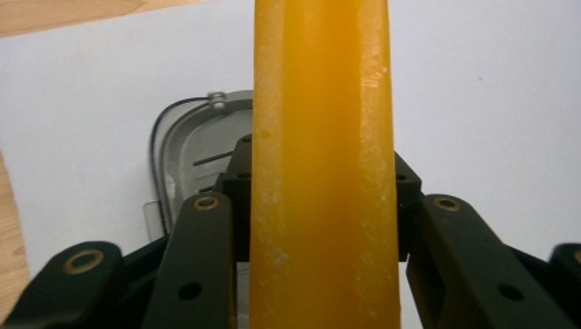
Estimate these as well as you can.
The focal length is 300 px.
Prompt: What depth would a depth sensor at the camera report for the orange block @ (322, 178)? A rough figure will do. Tell me briefly.
Response: The orange block @ (322, 178) has a depth from the camera of 7 centimeters.

